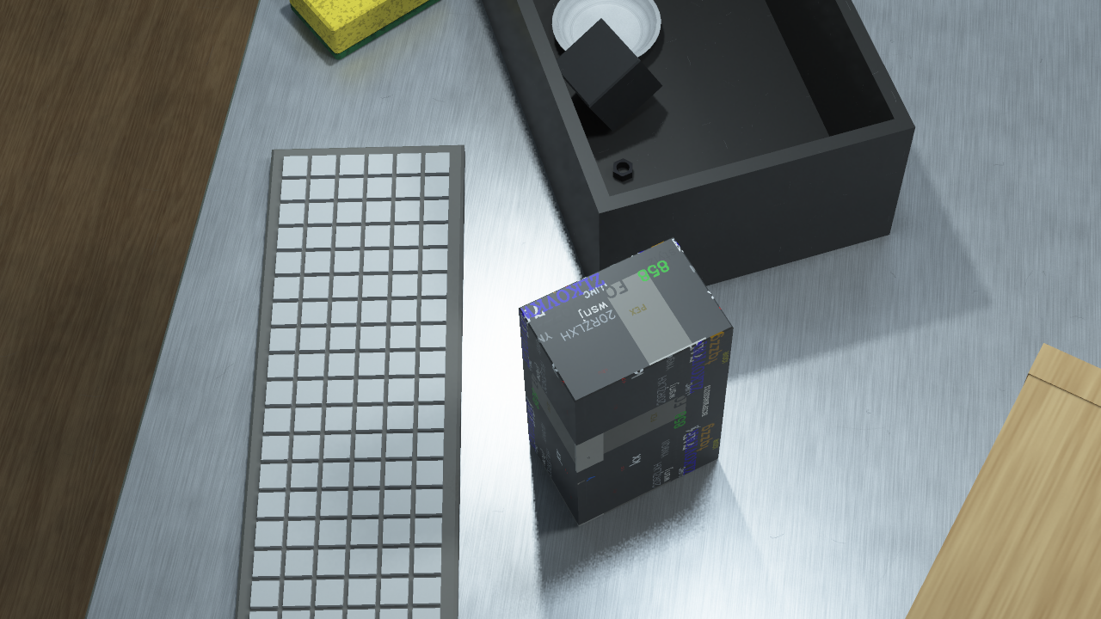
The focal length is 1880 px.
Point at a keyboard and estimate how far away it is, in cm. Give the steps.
Position in the image: (357, 389)
Edge pixels: (254, 380), (461, 383)
Span in pixels = sqrt((461 - 254)**2 + (383 - 380)**2) = 207 px
Actual span ~ 13.0 cm
Distance = focal length * actual span / span in pixels = 1880 * 13.0 / 207 = 118.1 cm
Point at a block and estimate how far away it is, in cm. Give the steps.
Position in the image: (607, 75)
Edge pixels: (575, 41), (637, 108)
Span in pixels = sqrt((637 - 575)**2 + (108 - 41)**2) = 91 px
Actual span ~ 6.1 cm
Distance = focal length * actual span / span in pixels = 1880 * 6.1 / 91 = 126.0 cm
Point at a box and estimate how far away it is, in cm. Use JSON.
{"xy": [625, 379], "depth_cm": 100.4}
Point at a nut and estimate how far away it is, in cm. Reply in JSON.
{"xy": [625, 165], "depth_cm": 126.2}
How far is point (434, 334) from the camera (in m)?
1.19
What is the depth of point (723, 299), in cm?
121.5
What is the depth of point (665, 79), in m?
1.30
